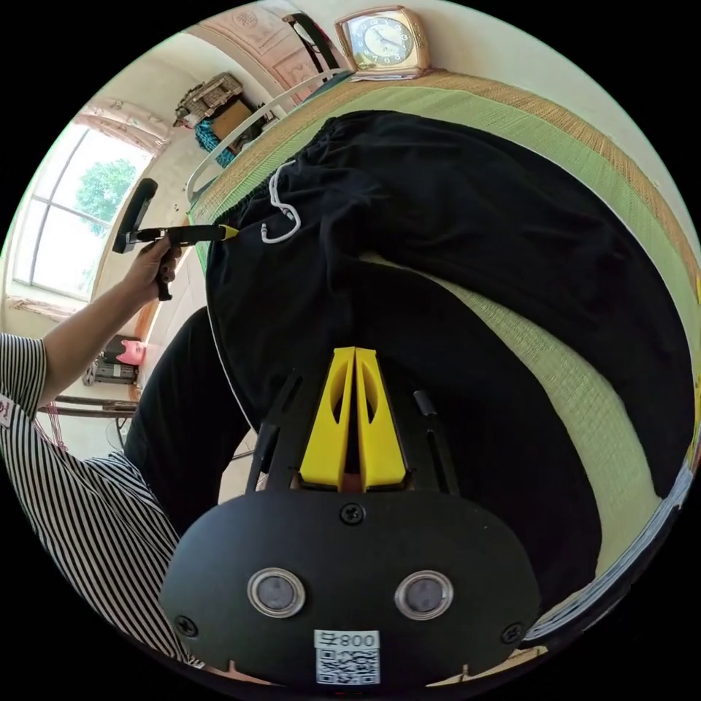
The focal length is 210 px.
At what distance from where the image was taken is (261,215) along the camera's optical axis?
25.1 cm

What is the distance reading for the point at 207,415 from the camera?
247 millimetres

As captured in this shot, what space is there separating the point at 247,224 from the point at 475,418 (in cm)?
38.4

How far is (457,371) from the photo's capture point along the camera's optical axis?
0.143 m

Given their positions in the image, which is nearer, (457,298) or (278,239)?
(457,298)

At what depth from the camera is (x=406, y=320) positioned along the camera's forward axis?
0.161 meters

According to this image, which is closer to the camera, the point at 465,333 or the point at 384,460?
the point at 384,460

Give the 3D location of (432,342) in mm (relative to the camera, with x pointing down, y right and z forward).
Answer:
(-11, 61, 151)

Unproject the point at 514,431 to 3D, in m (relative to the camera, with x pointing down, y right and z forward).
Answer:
(0.056, 0.122, 0.122)

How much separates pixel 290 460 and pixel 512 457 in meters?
0.159

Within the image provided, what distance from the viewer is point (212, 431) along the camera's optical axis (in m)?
0.253

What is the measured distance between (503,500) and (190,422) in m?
0.371

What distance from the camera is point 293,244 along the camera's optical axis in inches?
8.28

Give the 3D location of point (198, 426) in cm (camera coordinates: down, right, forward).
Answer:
(9.9, -22.3, 23.6)

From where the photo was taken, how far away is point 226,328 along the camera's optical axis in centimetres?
22.1

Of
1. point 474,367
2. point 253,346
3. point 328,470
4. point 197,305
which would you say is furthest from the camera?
point 197,305

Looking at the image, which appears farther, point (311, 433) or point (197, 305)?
point (197, 305)

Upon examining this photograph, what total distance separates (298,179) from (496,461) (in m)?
0.392

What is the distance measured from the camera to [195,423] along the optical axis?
234mm

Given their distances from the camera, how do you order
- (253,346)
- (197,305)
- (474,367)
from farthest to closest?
(197,305)
(253,346)
(474,367)

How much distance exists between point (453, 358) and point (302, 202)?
0.851ft

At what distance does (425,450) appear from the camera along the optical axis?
0.066 meters
